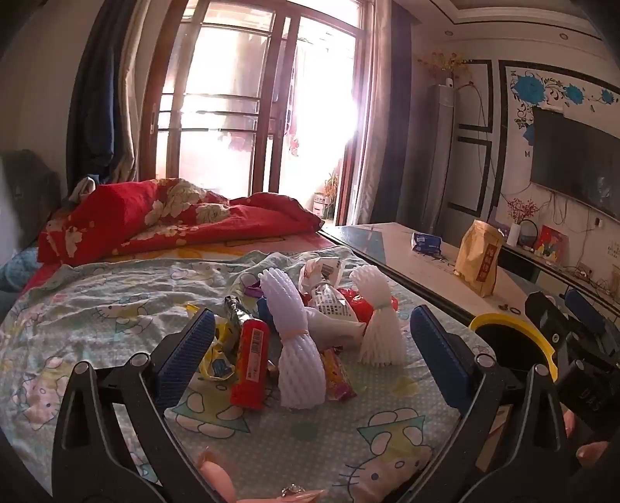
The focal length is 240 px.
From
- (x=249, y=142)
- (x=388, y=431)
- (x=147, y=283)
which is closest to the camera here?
(x=388, y=431)

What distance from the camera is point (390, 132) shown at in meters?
1.822

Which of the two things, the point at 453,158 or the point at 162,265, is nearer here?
the point at 162,265

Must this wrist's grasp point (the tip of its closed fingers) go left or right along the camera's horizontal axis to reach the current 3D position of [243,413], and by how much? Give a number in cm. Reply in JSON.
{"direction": "left", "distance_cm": 6.1}

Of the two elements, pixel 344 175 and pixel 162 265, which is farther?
pixel 344 175

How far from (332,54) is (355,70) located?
63.5 centimetres

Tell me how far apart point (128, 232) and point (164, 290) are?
253 millimetres

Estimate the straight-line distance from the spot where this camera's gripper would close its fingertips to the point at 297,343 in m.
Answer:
0.093

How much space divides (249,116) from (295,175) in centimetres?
118.3

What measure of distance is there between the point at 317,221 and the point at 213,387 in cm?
56.4

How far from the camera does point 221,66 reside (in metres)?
1.251

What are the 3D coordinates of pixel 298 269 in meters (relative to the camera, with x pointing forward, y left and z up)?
(0.449, 0.023, -0.042)

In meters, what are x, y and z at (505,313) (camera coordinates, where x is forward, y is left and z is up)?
(0.592, -0.673, -0.230)

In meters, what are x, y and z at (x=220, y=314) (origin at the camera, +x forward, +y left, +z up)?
(0.306, 0.124, -0.094)

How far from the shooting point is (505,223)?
1669mm

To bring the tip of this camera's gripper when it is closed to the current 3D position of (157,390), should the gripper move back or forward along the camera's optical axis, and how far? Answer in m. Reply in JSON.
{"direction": "back", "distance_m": 0.076}

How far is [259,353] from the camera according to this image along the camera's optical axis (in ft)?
0.685

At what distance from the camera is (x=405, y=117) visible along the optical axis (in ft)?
6.071

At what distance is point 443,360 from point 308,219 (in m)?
0.634

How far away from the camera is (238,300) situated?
0.312 meters

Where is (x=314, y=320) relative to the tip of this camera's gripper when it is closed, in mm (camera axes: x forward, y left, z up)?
(125, -4, -47)

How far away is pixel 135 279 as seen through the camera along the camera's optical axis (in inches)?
13.71

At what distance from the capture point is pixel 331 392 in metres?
0.198

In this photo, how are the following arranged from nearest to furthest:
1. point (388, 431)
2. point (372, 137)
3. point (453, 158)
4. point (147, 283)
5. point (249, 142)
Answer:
point (388, 431), point (147, 283), point (249, 142), point (372, 137), point (453, 158)

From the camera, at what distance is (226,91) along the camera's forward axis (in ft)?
4.447

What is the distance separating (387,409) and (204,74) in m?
1.886

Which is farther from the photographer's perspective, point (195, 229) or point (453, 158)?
point (453, 158)
